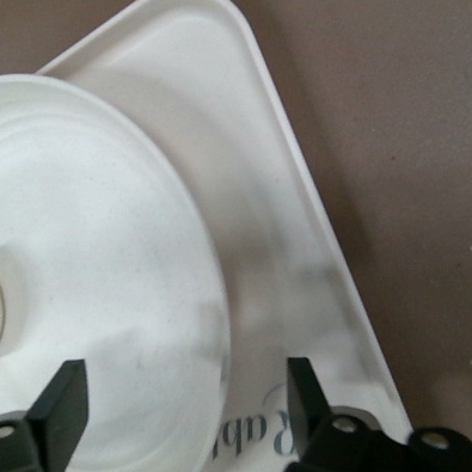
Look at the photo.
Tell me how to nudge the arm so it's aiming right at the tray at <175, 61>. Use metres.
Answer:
left by 0.006 m; up by 0.115 m
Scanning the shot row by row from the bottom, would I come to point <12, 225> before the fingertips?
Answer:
no
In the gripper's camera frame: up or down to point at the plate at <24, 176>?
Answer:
up
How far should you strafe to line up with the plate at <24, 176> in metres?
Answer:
left by 0.079 m
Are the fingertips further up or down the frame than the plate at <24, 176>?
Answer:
down
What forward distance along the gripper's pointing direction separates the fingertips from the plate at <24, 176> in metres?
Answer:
0.062 m
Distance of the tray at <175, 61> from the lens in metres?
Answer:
0.186 m
